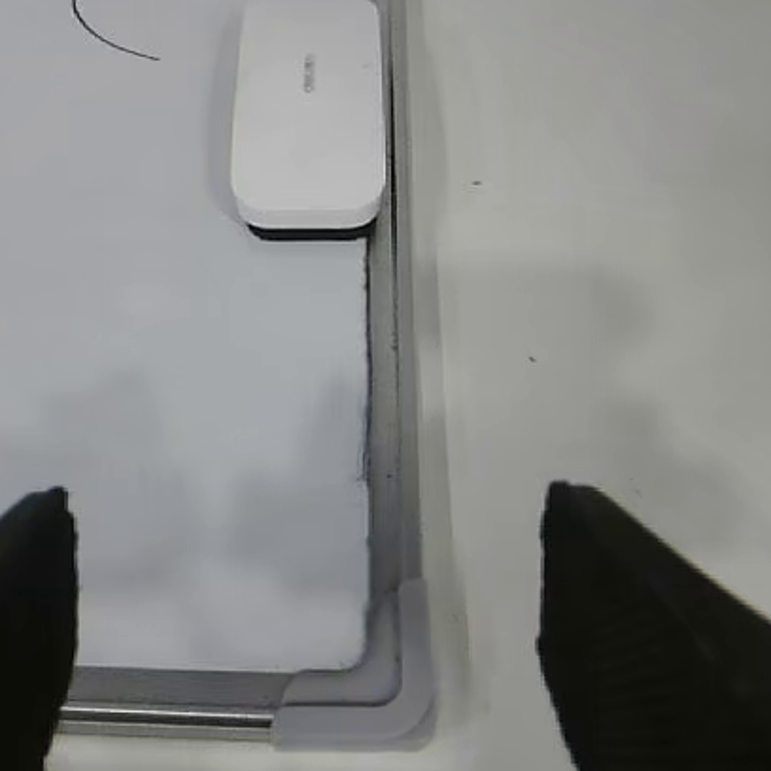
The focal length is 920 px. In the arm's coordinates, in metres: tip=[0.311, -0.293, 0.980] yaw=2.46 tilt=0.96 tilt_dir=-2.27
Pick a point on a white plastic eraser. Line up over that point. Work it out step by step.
White plastic eraser: at (307, 150)
Spot straight below the gripper: (285, 737)
Offset right in the image: about 0.010 m
Offset up in the image: about 0.226 m
Image right, in the arm's axes = (cos(yaw), sin(yaw)) = (cos(2.46), sin(2.46)) = (-0.777, 0.630)
Image up, in the arm's axes = (-sin(yaw), cos(yaw)) = (-0.630, -0.777)
Move = offset right * image right + offset up * image up = 0.010 * (-0.777, 0.630) + 0.226 * (-0.630, -0.777) = (-0.150, -0.169) m
Target = tip + move = (0.311, -0.293) + (-0.150, -0.169) = (0.161, -0.462) m
Distance to move = sqrt((-0.150)^2 + (-0.169)^2) = 0.226 m
Already lined up (within 0.02 m)? 0.226 >= 0.02, so no
